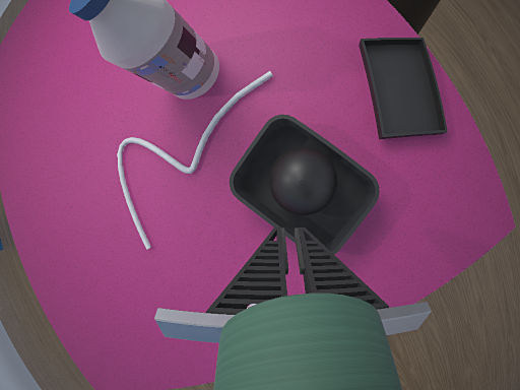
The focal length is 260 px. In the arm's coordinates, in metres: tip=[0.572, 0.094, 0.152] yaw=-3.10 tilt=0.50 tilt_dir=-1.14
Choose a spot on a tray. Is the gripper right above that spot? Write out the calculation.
Tray: pixel (321, 222)
Spot straight below the gripper: (297, 214)
Error right in the picture: about 0.020 m
Error up in the picture: about -0.013 m
Picture right, in the arm's axes = (cos(yaw), sin(yaw)) = (cos(-3.10), sin(-3.10)) = (-0.999, -0.042)
Picture up, in the arm's axes = (-sin(yaw), cos(yaw)) = (0.042, -0.999)
Move = error right * picture right + error up * picture up = 0.020 * (-0.999, -0.042) + (-0.013) * (0.042, -0.999) = (-0.021, 0.012) m
Goal = tip + move = (0.572, 0.094) + (-0.021, 0.012) = (0.551, 0.106) m
Distance to move = sqrt((-0.021)^2 + 0.012^2) = 0.024 m
Lined up (within 0.02 m)? 0.024 >= 0.02, so no
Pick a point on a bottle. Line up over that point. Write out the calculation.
Bottle: pixel (151, 44)
Spot straight below the gripper: (297, 214)
Error right in the picture: about -0.096 m
Error up in the picture: about 0.125 m
Picture right, in the arm's axes = (cos(yaw), sin(yaw)) = (cos(-3.10), sin(-3.10)) = (-0.999, -0.042)
Picture up, in the arm's axes = (-sin(yaw), cos(yaw)) = (0.042, -0.999)
Move = error right * picture right + error up * picture up = -0.096 * (-0.999, -0.042) + 0.125 * (0.042, -0.999) = (0.101, -0.121) m
Goal = tip + move = (0.572, 0.094) + (0.101, -0.121) = (0.673, -0.027) m
Distance to move = sqrt(0.101^2 + (-0.121)^2) = 0.158 m
Already lined up (within 0.02 m)? 0.158 >= 0.02, so no
